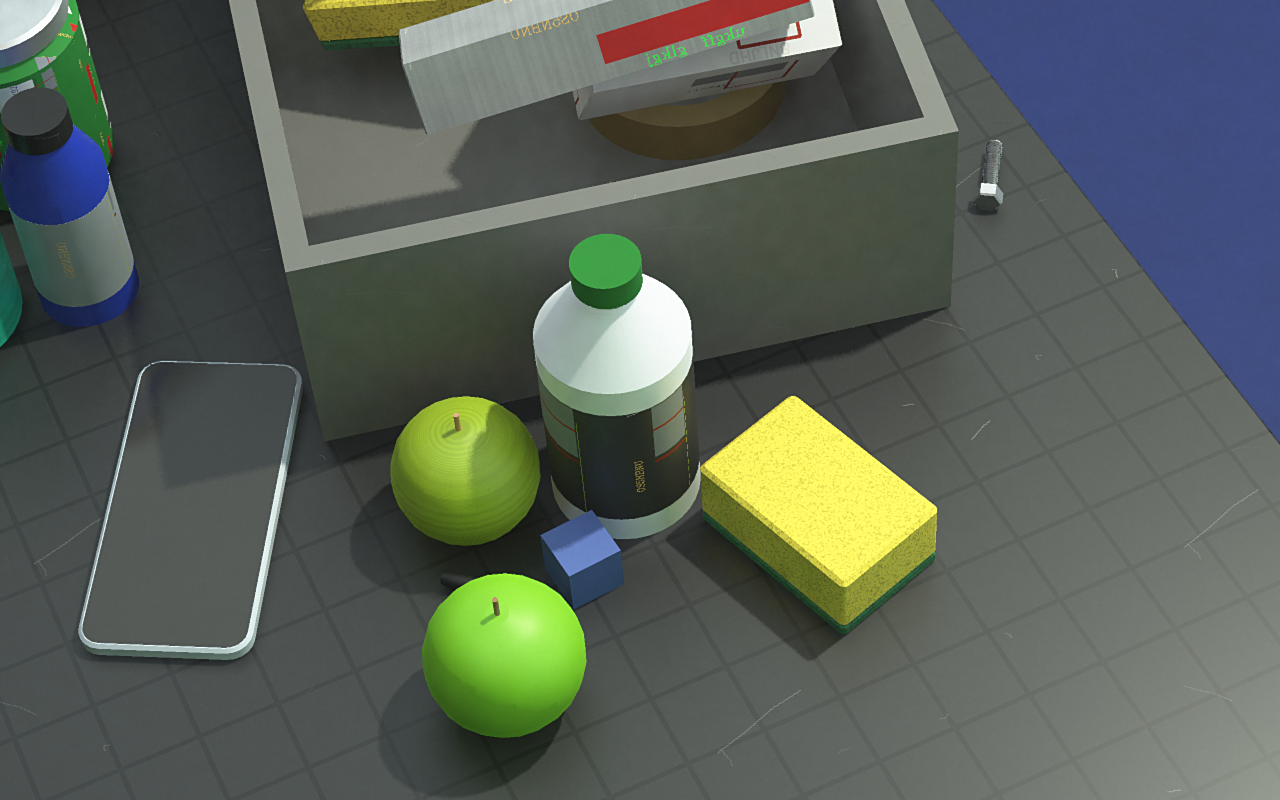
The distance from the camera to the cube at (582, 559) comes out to 1.27m.
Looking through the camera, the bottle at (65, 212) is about 1.34m away.
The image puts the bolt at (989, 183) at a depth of 1.41m.
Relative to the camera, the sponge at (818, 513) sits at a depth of 1.26m.
